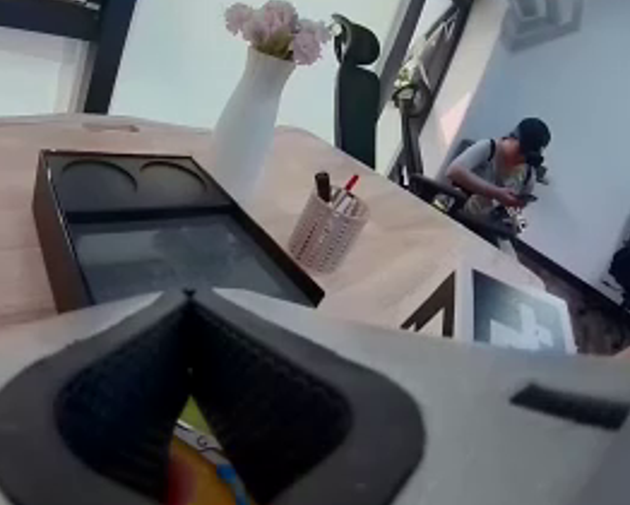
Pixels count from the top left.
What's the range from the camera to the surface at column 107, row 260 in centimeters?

27.0 centimeters.

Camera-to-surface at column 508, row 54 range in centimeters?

295.2 centimeters.

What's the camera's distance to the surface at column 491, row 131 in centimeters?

346.8 centimeters.

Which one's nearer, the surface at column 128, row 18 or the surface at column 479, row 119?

The surface at column 128, row 18.

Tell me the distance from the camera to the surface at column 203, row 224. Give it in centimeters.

37.1 centimeters.

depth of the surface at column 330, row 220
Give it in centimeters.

48.6 centimeters.

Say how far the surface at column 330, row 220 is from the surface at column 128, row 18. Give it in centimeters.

71.6 centimeters.

